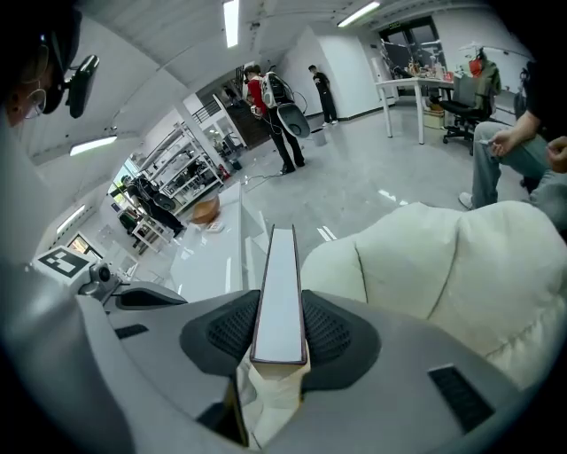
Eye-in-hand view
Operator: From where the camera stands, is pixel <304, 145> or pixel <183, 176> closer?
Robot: pixel <304, 145>
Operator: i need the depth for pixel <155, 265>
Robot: approximately 2.21 m
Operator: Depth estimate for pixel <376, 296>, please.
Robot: approximately 0.25 m
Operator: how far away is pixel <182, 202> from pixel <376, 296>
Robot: approximately 4.77 m
